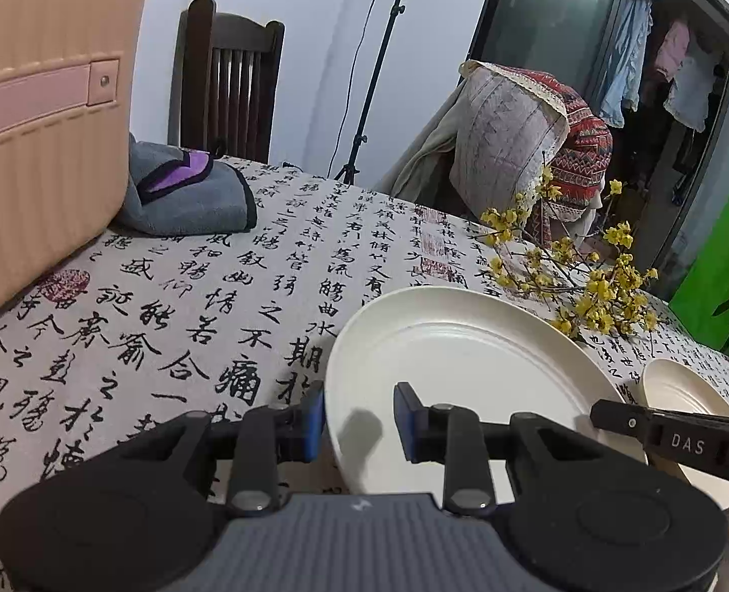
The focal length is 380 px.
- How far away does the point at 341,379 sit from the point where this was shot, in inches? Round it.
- About 7 inches.
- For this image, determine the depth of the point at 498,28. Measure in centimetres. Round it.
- About 140 centimetres.
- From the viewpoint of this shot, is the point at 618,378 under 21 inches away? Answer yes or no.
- Yes.
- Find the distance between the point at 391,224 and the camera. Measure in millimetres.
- About 409 millimetres.
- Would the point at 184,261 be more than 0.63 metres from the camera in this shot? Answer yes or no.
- No.
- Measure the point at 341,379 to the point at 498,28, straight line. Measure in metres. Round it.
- About 1.92 metres.
